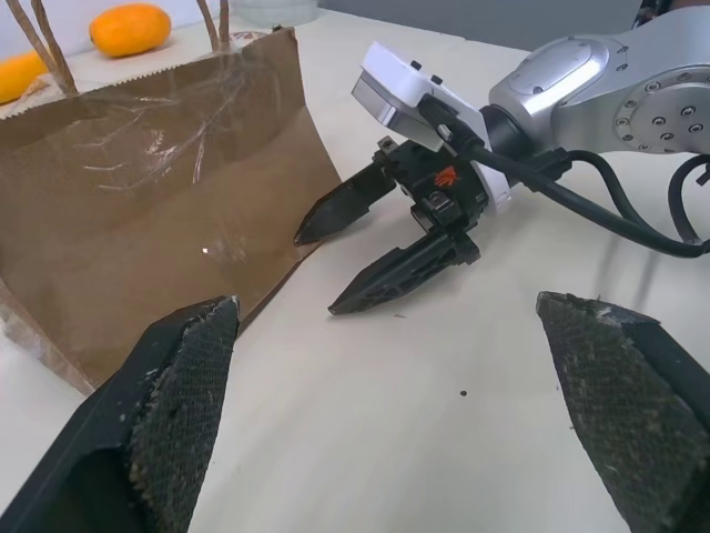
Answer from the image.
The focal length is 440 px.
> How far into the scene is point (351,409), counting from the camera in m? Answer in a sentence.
I'd estimate 0.204 m.
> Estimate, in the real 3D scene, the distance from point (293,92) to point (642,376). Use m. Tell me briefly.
0.256 m
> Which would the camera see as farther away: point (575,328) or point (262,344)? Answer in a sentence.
Point (262,344) lies farther out.
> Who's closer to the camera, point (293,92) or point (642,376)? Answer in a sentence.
Point (642,376) is closer to the camera.
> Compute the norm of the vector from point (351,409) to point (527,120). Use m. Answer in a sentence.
That's roughly 0.172 m.
